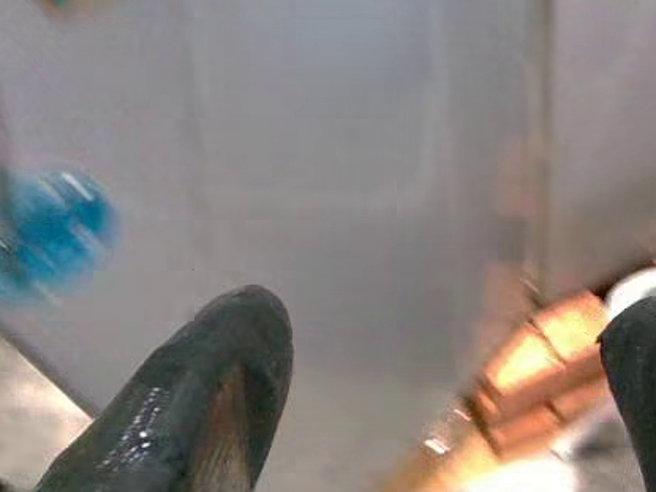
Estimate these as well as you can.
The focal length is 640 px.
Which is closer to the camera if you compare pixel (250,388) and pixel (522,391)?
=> pixel (250,388)
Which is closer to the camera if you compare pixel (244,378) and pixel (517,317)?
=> pixel (244,378)
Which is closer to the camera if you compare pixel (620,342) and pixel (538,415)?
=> pixel (620,342)
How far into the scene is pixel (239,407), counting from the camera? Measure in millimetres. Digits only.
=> 76
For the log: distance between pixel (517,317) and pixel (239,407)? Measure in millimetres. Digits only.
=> 753
